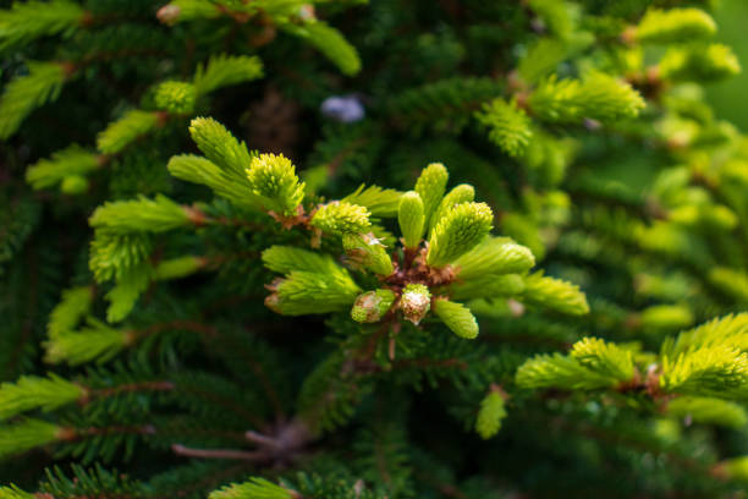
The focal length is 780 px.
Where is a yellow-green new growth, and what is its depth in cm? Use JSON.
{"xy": [584, 99], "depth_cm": 24.4}
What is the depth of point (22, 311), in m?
0.282
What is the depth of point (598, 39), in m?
0.288
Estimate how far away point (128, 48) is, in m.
0.263
